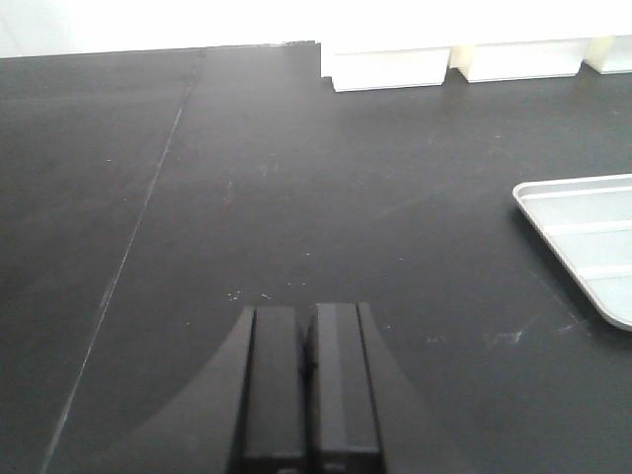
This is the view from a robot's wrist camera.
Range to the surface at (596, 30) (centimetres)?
~52.3 cm
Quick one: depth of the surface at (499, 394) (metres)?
~0.246 m
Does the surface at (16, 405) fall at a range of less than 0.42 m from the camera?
yep
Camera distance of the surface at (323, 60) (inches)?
~22.9 in
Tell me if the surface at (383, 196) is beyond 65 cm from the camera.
nope
